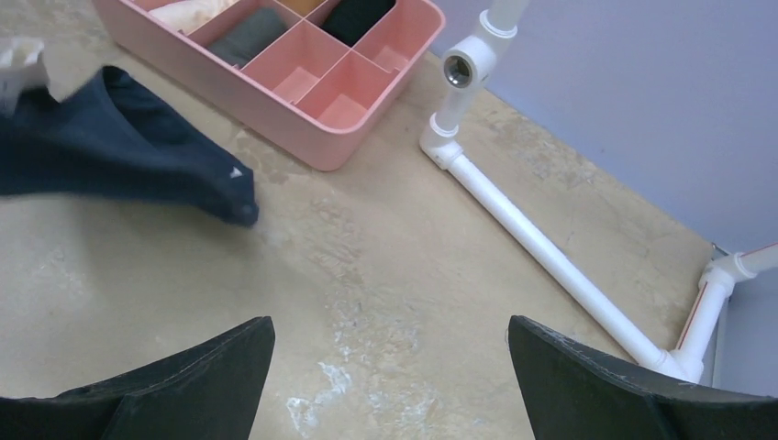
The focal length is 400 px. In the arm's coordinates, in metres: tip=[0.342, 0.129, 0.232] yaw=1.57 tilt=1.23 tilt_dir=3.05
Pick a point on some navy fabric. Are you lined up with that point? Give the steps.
Navy fabric: pixel (109, 165)
Spot straight below the gripper: (321, 384)
Gap right in the image: about -0.170 m
Gap up in the image: about 0.132 m
Image right, in the arm's axes = (cos(yaw), sin(yaw)) = (cos(1.57), sin(1.57)) = (0.001, 1.000)
Image up, in the arm's axes = (-sin(yaw), cos(yaw)) = (-1.000, 0.001)
Move = gap right * image right + gap up * image up = -0.170 * (0.001, 1.000) + 0.132 * (-1.000, 0.001) = (-0.132, -0.170) m
Goal = tip + move = (0.342, 0.129) + (-0.132, -0.170) = (0.210, -0.041) m
Length of the move = sqrt((-0.132)^2 + (-0.170)^2) = 0.215 m
Lined up (within 0.02 m)? 0.215 >= 0.02, so no
